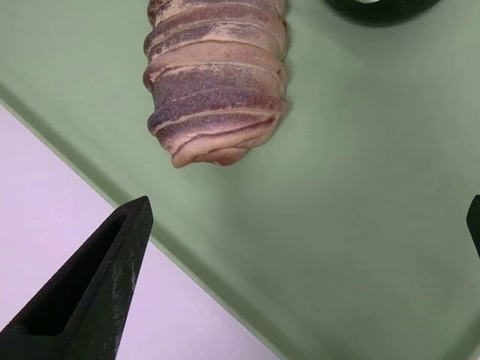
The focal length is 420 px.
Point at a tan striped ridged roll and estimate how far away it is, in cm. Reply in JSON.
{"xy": [216, 38], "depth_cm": 17.9}
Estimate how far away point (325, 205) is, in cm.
20.1
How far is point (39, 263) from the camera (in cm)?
23.5
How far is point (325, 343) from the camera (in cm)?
19.1
